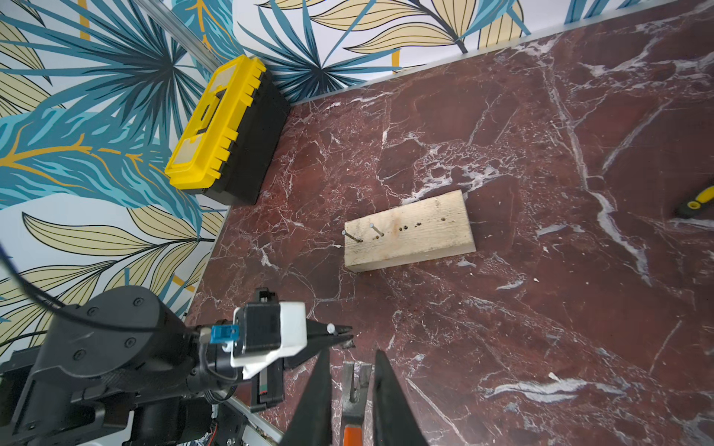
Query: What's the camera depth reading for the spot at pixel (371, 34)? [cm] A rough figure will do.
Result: 57 cm
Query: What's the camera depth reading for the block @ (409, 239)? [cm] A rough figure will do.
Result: 38 cm
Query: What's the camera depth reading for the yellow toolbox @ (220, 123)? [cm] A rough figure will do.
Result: 59 cm
